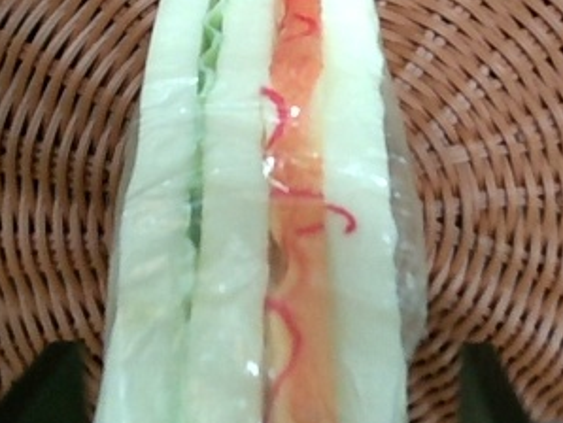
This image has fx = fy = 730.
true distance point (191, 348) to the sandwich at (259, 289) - 14 millimeters
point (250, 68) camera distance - 140 millimeters
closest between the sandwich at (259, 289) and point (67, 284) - The sandwich at (259, 289)
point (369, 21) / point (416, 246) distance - 49 millimeters
